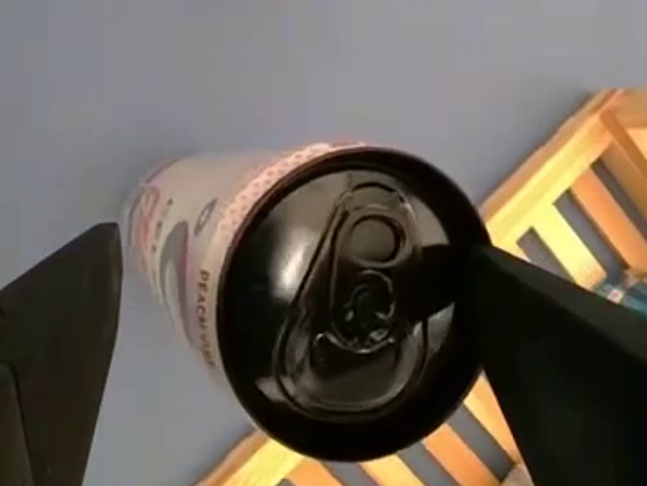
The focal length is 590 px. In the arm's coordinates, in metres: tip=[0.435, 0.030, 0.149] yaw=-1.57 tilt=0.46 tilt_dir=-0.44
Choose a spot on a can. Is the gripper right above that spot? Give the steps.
Can: at (290, 245)
Going straight down, the gripper lands at: (318, 271)
Error right in the image ≈ -0.006 m
Error up in the image ≈ 0.005 m
Image right, in the arm's axes = (cos(yaw), sin(yaw)) = (cos(-1.57), sin(-1.57)) = (0.001, -1.000)
Image up, in the arm's axes = (-sin(yaw), cos(yaw)) = (1.000, 0.001)
Move = error right · image right + error up · image up = -0.006 · (0.001, -1.000) + 0.005 · (1.000, 0.001) = (0.005, 0.006) m
New position = tip + move = (0.435, 0.030) + (0.005, 0.006) = (0.440, 0.036) m
Length of the move = √(0.005² + 0.006²) = 0.008 m
Lined up (within 0.02 m)? 0.008 < 0.02, so yes
